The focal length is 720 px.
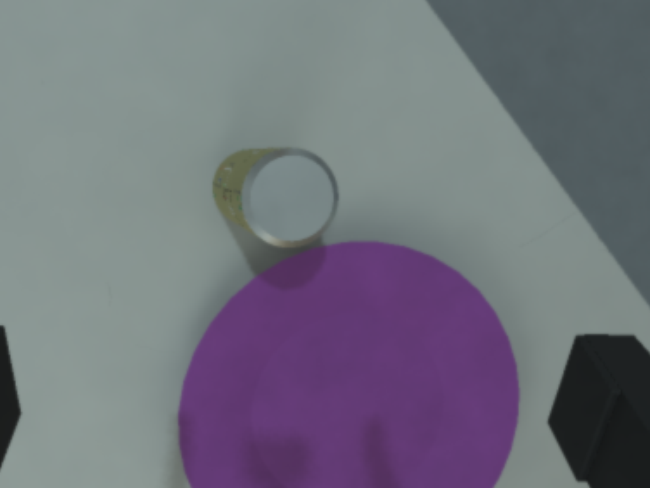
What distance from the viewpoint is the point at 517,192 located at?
22.23 inches

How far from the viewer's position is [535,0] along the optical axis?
1251 mm

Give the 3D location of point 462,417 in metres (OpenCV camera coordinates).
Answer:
(0.105, 0.134, 0.567)

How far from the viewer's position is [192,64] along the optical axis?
0.49m

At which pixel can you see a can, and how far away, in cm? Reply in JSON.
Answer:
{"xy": [277, 194], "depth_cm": 37.8}

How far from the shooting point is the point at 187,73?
48.7 cm

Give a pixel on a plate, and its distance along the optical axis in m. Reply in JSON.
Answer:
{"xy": [348, 410], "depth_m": 0.545}

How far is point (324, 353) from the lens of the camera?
0.53 meters

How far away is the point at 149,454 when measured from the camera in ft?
1.68

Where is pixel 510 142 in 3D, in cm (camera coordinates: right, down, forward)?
(13.6, -7.5, 55.8)

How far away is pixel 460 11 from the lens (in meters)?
1.22

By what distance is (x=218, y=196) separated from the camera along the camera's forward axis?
18.41 inches

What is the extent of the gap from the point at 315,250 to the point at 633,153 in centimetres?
100.2

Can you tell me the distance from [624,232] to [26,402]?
1.15m
